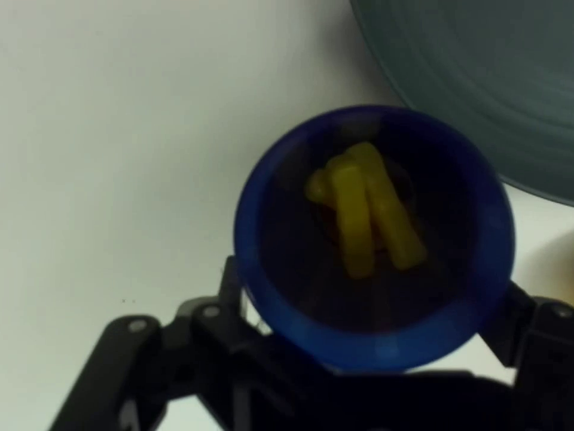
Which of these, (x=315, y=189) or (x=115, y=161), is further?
(x=115, y=161)

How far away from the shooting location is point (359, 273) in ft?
0.58

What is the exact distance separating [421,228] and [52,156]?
193 mm

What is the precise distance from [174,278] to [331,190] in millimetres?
113

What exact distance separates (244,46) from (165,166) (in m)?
0.07

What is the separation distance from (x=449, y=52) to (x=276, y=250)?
0.404 ft

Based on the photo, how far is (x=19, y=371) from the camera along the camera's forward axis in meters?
0.26

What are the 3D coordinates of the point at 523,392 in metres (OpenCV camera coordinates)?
(0.043, 0.032, 0.082)

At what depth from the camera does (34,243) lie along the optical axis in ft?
0.80

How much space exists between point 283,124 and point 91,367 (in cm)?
15.3

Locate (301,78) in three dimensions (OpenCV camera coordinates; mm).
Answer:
(7, -66, 214)

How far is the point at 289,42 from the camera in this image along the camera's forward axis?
0.21 metres

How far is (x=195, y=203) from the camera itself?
0.23 m

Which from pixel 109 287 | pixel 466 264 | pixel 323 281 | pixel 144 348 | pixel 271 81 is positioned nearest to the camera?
pixel 144 348

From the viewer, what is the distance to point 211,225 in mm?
232

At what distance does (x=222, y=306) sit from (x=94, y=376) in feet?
0.13

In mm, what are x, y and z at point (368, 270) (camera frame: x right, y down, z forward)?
(32, 22, 176)

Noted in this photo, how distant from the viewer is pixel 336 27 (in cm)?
20.8

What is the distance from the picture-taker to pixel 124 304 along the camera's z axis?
245mm

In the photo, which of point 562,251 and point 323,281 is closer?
point 323,281

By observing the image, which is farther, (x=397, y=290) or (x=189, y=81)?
(x=189, y=81)

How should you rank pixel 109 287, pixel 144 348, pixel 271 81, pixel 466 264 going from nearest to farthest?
pixel 144 348
pixel 466 264
pixel 271 81
pixel 109 287

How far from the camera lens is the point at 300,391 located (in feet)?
0.27
